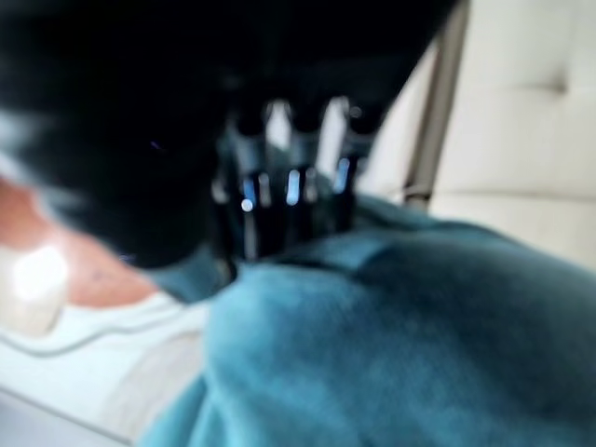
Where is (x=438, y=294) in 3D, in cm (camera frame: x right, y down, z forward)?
(4.5, 1.7, 8.5)

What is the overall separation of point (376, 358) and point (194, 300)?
0.183 ft

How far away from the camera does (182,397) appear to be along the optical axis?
9.7cm

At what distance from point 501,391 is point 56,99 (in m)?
0.110

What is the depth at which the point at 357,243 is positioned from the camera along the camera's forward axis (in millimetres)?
99

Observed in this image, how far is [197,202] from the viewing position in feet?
0.215

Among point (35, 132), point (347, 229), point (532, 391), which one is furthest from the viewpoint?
point (347, 229)

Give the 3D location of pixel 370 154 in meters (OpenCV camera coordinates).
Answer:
(0.030, -0.029, 0.101)

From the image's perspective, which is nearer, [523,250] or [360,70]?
[360,70]

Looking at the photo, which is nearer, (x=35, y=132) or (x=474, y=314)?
(x=35, y=132)

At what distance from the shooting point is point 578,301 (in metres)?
0.085

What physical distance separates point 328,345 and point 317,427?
0.069ft

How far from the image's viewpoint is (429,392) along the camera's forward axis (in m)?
0.077

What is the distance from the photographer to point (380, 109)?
8.0cm

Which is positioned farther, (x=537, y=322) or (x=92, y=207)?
(x=537, y=322)

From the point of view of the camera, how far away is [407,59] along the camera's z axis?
0.204 feet

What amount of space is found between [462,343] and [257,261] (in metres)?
0.068

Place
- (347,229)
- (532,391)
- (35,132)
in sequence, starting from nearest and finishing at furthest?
(35,132) < (532,391) < (347,229)

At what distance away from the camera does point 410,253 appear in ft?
0.305

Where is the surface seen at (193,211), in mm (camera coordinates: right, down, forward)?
(-21, -6, 67)

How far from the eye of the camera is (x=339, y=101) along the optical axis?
2.88 inches

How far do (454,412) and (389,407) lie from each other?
0.052ft

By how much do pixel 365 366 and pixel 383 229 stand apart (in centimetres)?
4.7
